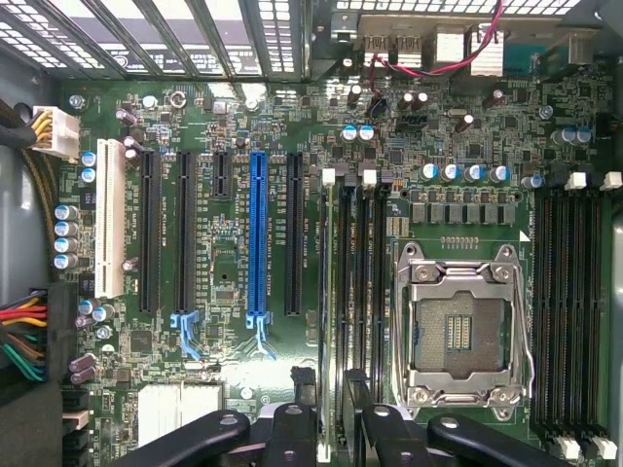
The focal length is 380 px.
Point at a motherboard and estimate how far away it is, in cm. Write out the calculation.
Location: (277, 228)
Opposite edges: (62, 276), (609, 260)
Apparent size = sqrt((609 - 62)^2 + (276 - 260)^2) = 547 px
Physical size: about 31.8 cm
Distance from the camera = focal length * physical size / apparent size = 380 * 31.8 / 547 = 22.1 cm
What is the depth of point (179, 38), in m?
0.175
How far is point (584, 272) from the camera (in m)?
0.220
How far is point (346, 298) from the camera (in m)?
0.219
